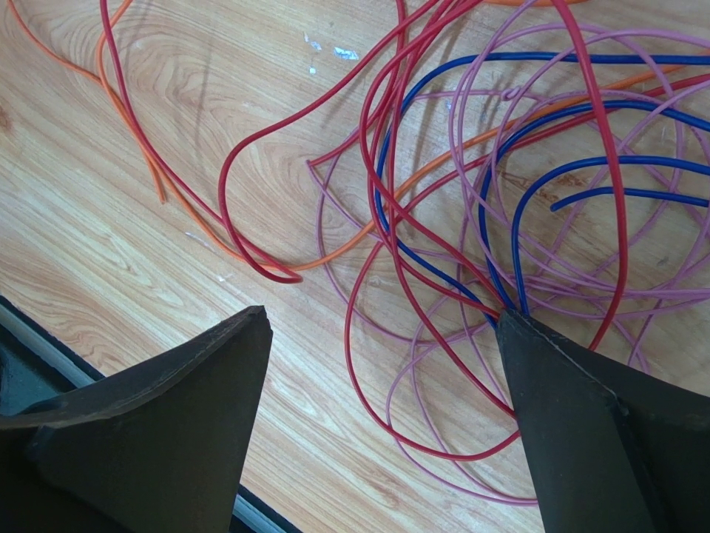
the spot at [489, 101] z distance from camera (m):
0.134
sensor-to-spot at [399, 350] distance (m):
0.176
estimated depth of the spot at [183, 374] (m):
0.095
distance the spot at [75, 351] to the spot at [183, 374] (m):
0.231
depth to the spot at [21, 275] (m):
0.289
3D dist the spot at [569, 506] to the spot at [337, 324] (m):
0.108
